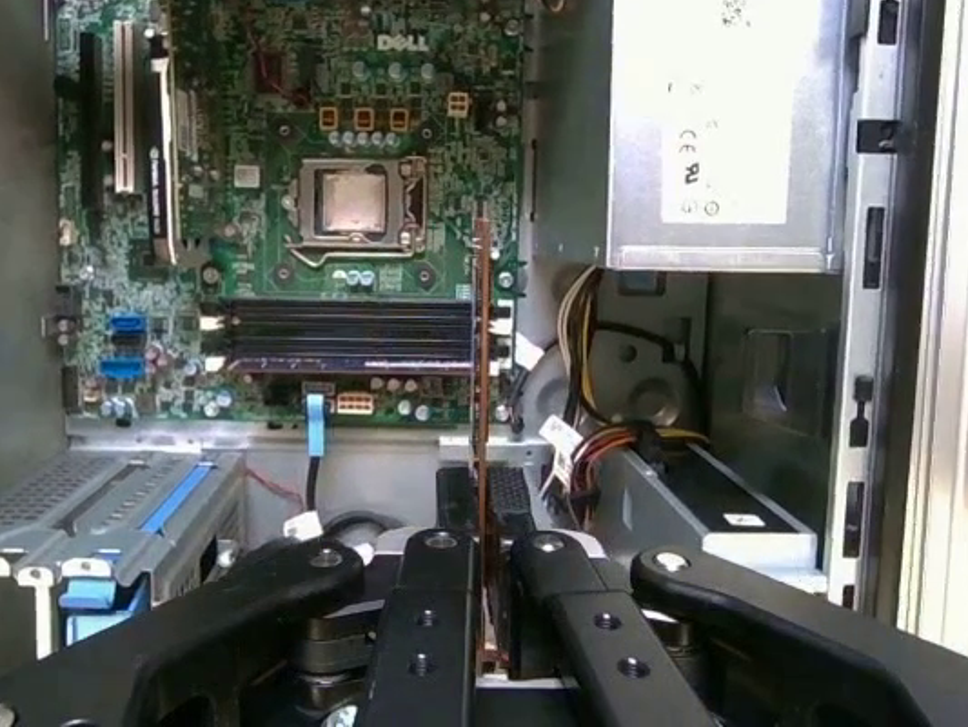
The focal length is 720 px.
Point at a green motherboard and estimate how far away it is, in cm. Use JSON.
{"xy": [342, 128], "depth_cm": 37.8}
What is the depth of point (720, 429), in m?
0.372
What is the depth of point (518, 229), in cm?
38.5
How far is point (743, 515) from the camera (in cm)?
26.9
